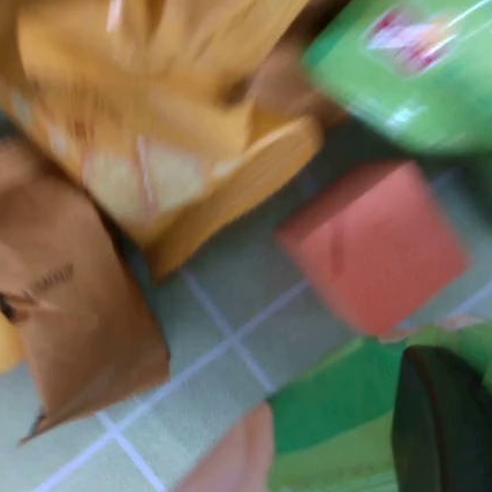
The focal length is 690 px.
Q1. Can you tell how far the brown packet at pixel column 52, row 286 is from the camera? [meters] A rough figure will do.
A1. Roughly 0.19 m.

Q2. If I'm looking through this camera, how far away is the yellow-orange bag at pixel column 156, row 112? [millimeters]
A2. Its depth is about 180 mm.

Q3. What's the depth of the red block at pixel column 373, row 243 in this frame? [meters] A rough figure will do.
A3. It's about 0.21 m away.

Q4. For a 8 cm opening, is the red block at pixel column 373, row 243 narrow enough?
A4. Yes.

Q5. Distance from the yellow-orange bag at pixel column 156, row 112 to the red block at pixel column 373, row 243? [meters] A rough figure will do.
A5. Straight line: 0.08 m.

